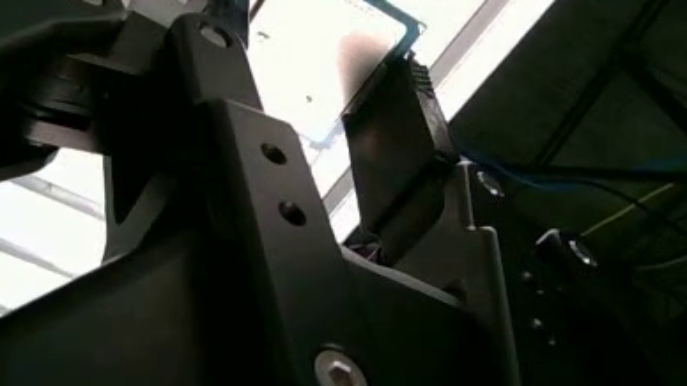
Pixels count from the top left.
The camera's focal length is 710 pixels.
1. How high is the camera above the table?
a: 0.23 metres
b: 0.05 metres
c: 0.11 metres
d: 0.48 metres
a
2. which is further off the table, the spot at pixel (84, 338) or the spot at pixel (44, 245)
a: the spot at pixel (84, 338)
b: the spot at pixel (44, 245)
a
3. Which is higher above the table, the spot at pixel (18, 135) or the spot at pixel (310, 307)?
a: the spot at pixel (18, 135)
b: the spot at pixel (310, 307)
b
